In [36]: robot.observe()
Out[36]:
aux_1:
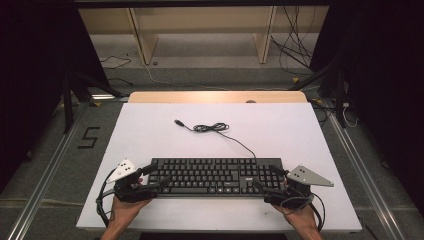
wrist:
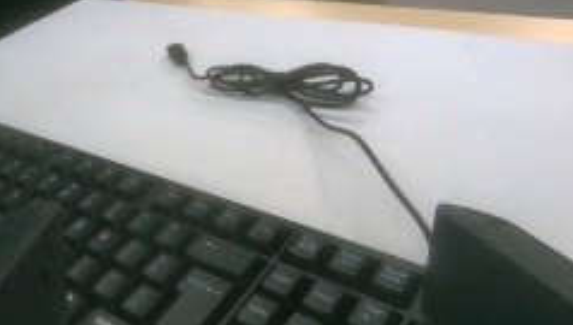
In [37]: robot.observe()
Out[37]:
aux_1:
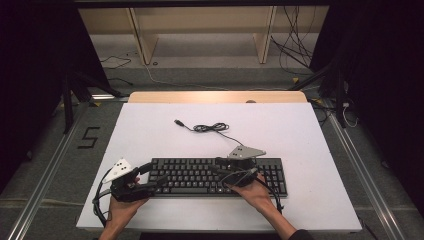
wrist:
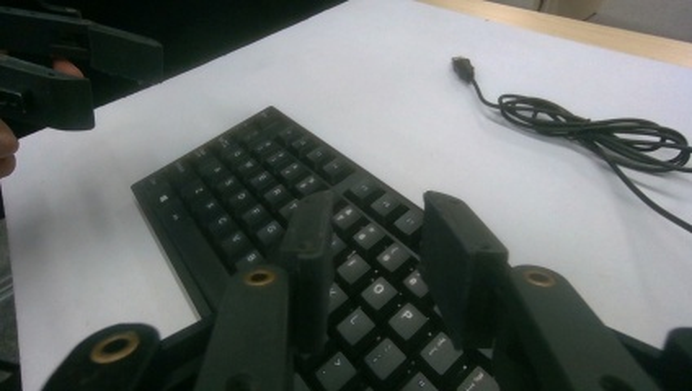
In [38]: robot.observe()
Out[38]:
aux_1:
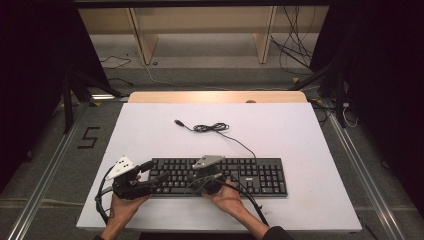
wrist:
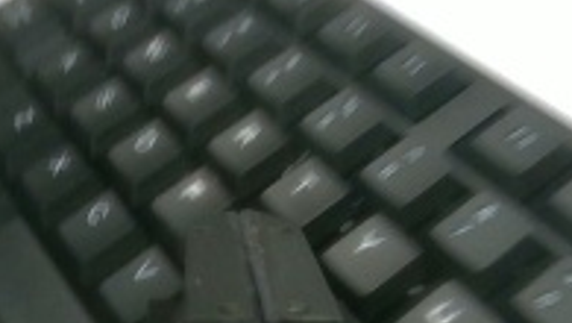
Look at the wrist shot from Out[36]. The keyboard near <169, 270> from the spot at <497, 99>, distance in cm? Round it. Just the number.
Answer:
25
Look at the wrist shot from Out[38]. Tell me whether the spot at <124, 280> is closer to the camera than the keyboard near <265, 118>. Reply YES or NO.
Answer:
YES
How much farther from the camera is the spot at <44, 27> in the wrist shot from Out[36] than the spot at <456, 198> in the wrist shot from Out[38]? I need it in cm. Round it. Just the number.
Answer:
44
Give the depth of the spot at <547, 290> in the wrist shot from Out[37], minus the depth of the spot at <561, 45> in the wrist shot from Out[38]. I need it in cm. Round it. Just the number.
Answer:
-12
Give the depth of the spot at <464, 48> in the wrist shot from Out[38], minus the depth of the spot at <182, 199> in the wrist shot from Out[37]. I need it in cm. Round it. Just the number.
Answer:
-5
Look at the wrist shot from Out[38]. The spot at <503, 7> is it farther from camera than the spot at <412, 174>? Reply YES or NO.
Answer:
YES
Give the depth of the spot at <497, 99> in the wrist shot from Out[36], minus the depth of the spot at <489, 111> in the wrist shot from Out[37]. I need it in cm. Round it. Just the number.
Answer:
7
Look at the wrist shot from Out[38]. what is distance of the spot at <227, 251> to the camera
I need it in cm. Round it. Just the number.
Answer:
9
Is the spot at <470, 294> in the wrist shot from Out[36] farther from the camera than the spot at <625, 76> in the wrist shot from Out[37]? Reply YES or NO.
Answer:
NO
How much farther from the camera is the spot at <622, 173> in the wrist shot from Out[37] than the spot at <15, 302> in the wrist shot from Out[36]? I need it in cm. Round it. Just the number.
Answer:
15
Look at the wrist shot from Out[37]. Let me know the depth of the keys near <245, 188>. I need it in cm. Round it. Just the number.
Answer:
24
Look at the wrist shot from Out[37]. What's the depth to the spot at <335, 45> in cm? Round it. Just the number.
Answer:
41
